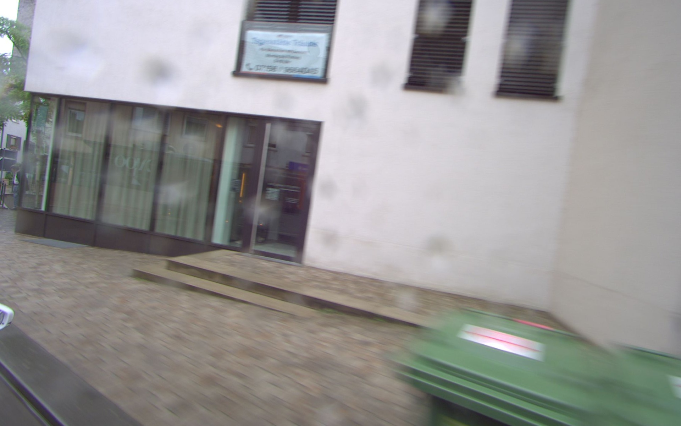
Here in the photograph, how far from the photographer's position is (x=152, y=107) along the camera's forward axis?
25.1ft

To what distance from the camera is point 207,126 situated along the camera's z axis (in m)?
7.84

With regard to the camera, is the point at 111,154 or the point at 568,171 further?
the point at 111,154

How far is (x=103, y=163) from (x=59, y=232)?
2006 mm

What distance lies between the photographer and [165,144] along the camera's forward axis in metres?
7.68

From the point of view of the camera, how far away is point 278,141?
417 inches

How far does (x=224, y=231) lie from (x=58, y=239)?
4114 millimetres

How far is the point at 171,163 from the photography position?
8.08 m

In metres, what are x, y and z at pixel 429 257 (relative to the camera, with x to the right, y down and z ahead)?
(1.60, 0.61, 6.39)

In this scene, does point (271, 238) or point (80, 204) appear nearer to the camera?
point (80, 204)

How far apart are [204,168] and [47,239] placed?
164 inches

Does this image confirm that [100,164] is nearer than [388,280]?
No

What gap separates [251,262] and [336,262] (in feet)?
5.17

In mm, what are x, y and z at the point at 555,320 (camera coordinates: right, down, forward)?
(3425, 1510, 5617)

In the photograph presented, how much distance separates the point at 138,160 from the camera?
813 cm

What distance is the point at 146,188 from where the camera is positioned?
8165 millimetres

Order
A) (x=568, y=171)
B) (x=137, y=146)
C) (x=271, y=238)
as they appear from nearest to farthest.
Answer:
(x=568, y=171) < (x=137, y=146) < (x=271, y=238)

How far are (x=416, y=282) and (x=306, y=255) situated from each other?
2.16 m

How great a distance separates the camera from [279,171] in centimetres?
1071

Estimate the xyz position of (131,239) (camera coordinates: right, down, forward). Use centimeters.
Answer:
(-466, 37, 776)

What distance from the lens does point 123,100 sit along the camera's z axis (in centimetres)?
774

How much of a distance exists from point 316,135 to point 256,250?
9.28ft

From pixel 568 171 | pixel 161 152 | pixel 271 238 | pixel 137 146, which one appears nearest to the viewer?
pixel 568 171
